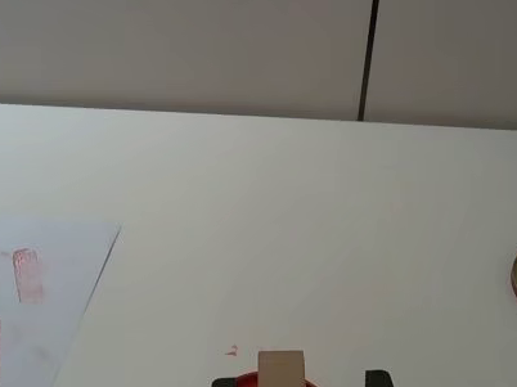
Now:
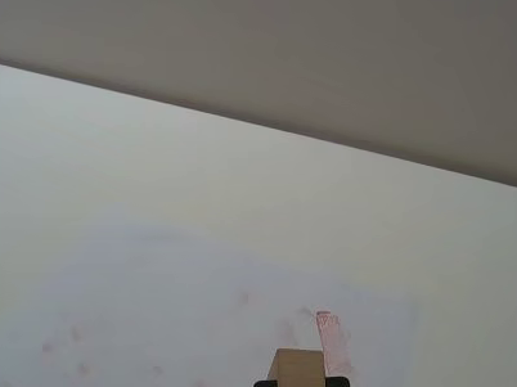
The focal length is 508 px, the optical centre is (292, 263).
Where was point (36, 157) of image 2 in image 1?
out of view
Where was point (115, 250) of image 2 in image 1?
out of view
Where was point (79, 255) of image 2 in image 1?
out of view
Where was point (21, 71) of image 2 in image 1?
out of view
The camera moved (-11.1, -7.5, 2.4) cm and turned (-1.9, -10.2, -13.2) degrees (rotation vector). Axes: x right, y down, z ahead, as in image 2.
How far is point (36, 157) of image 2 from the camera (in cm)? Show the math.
Same point in image 1: out of view, so can't triangulate
Depth ≈ 39.9 cm
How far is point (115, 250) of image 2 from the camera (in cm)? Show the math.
Same point in image 1: out of view, so can't triangulate
Depth ≈ 34.1 cm
